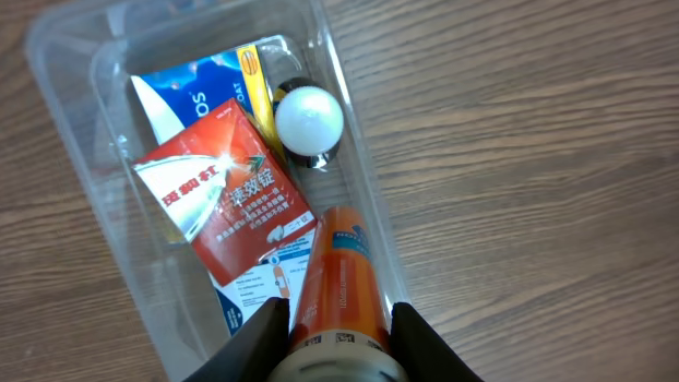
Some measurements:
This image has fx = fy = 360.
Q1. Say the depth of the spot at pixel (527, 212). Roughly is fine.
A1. 29cm.

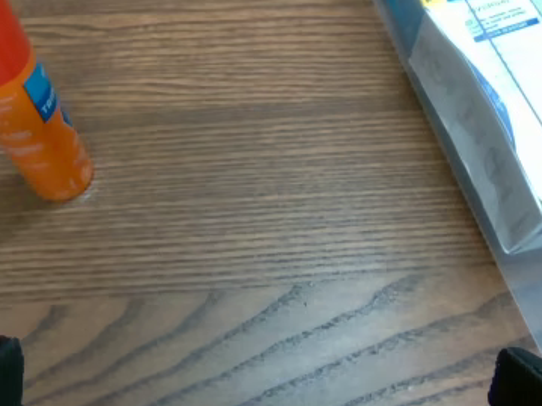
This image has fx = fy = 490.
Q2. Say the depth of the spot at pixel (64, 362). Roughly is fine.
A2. 18cm.

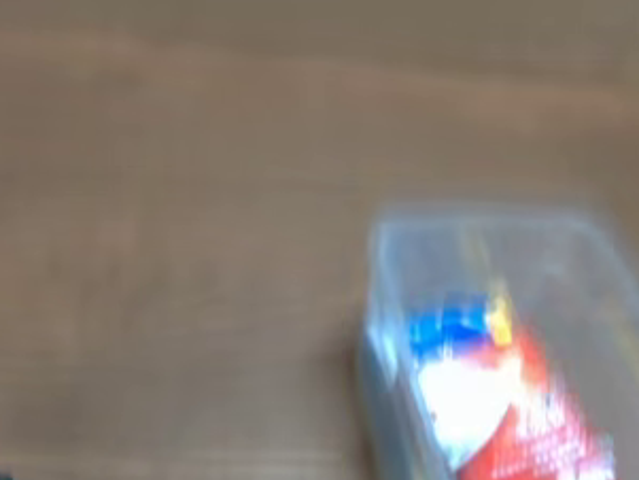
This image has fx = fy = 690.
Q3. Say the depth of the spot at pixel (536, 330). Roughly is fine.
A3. 44cm.

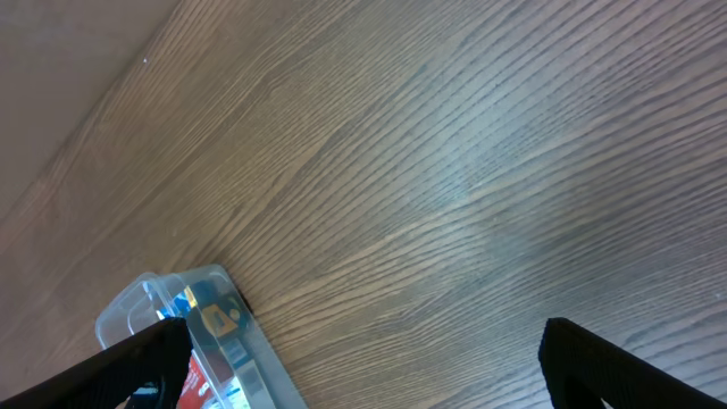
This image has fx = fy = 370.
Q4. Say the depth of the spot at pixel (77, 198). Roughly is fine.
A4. 58cm.

